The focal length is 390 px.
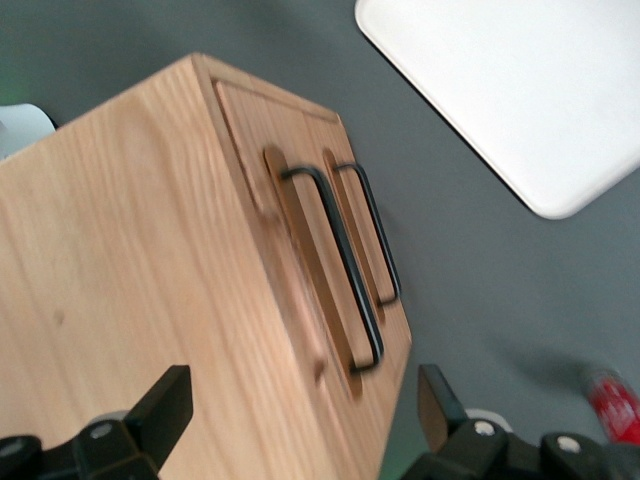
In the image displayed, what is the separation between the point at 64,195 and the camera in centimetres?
26.6

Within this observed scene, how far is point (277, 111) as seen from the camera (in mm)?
311

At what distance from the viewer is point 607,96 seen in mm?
442

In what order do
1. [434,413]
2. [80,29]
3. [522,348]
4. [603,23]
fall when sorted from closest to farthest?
1. [434,413]
2. [603,23]
3. [522,348]
4. [80,29]

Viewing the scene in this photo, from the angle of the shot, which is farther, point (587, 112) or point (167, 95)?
point (587, 112)

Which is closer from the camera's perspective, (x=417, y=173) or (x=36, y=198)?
(x=36, y=198)

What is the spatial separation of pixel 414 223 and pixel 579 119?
23.1 centimetres

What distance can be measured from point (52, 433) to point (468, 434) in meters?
0.360

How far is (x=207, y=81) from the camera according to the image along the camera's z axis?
226 millimetres

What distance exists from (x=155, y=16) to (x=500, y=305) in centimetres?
66.4

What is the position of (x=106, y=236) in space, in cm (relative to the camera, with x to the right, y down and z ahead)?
(-14.8, -0.3, 26.0)

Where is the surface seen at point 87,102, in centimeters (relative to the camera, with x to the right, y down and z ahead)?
(-40.3, -23.5, 64.9)

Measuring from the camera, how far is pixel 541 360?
0.519m

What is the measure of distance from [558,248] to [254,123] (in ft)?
1.382

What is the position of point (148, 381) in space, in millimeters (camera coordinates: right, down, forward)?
(-124, 100, 270)

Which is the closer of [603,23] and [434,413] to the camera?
[434,413]

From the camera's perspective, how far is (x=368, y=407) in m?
0.295

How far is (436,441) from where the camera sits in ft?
0.370

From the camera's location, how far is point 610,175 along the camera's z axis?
0.455m

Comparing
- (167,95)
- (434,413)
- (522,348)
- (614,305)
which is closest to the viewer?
(434,413)

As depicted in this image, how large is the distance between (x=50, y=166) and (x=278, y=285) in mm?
186

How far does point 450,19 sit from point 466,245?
0.944 feet

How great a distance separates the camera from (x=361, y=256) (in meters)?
0.403
